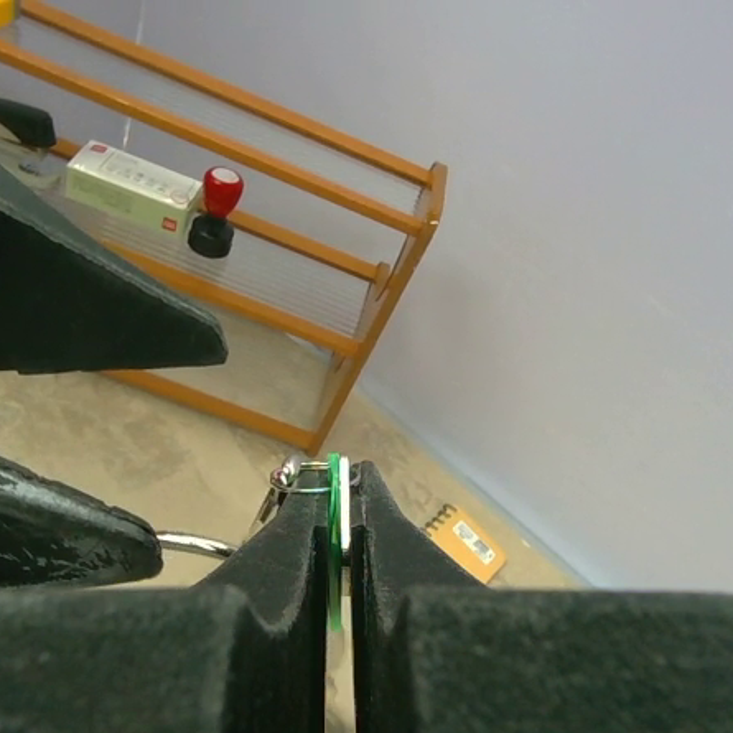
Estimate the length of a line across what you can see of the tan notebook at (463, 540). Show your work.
True span ~ 8.5 cm
Opposite edges: (436, 513), (496, 572)
Apparent span = sqrt((496 - 436)**2 + (572 - 513)**2) = 84 px
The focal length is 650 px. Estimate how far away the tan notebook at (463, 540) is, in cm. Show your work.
Depth = focal length * true span / apparent span = 650 * 8.5 / 84 = 65.8 cm
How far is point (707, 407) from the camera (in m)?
0.580
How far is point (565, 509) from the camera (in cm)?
71.6
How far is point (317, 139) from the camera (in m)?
0.540
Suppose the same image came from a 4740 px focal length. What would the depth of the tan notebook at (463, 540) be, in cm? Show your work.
Depth = focal length * true span / apparent span = 4740 * 8.5 / 84 = 479.6 cm
